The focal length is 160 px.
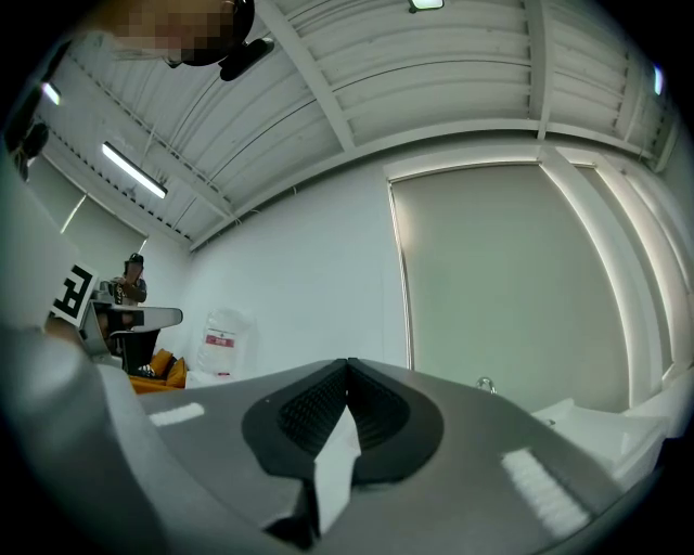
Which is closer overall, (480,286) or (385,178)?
(480,286)

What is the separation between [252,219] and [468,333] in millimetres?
2443

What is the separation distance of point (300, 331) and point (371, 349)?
0.417m

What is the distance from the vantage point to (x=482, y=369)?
0.593m

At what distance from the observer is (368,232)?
100.0 cm

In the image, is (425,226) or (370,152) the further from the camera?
(370,152)

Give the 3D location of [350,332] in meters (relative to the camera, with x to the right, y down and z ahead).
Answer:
(0.013, 0.273, 0.771)

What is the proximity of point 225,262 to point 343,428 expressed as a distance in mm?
2045

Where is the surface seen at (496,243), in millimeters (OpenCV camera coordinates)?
(913, -203, 798)

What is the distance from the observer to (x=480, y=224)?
884 mm

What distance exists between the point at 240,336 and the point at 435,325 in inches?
50.45

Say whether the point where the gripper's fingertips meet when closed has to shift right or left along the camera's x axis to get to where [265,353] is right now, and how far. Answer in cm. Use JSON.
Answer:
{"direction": "left", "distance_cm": 51.7}

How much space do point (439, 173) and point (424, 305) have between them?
1189 millimetres

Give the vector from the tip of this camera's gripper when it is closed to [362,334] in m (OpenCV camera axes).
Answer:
(0.076, 0.221, 0.638)

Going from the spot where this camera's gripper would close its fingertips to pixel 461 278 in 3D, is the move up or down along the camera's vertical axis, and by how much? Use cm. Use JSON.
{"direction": "up", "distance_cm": 4.3}

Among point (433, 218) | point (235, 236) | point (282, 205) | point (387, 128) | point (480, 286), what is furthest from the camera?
point (235, 236)

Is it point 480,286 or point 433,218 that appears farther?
point 433,218

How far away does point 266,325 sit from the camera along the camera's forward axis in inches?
39.74

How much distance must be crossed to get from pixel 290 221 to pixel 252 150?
95.0 cm

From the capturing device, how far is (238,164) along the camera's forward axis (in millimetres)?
1440

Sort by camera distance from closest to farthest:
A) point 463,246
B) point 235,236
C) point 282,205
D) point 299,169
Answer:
point 463,246
point 299,169
point 282,205
point 235,236

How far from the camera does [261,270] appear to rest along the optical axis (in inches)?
50.79

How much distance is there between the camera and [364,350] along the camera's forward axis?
0.706 metres

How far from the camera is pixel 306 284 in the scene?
1.017m

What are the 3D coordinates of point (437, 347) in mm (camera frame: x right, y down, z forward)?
(449, 358, 726)

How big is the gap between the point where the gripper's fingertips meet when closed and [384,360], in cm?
65.0

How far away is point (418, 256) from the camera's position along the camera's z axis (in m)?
0.980
